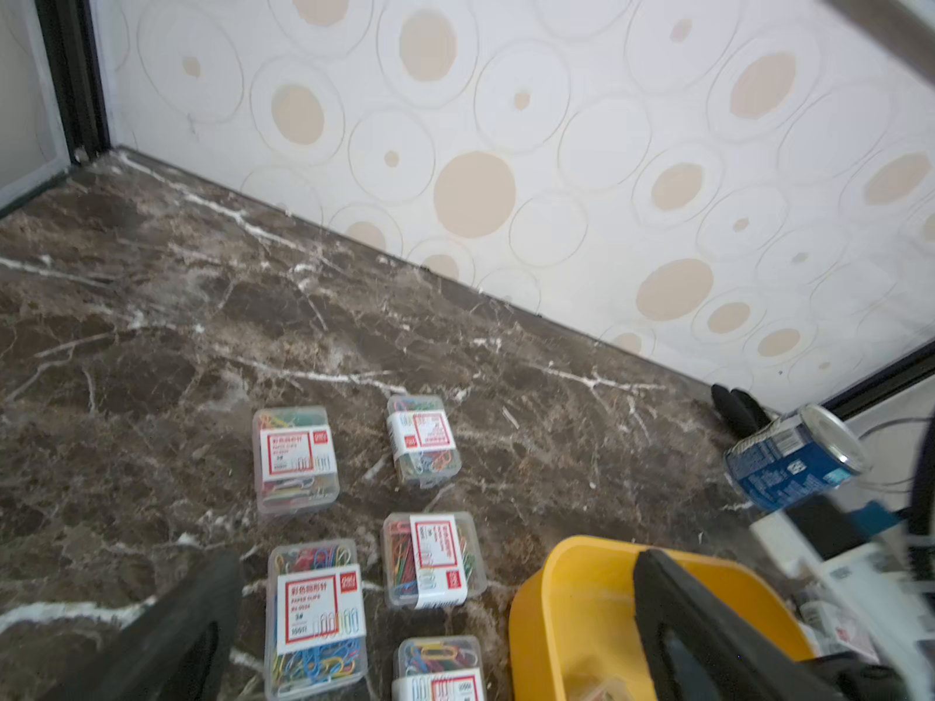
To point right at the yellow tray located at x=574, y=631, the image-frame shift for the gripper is down.
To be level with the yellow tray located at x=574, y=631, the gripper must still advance 0.111 m.
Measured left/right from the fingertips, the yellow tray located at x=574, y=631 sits 0.105 m right.
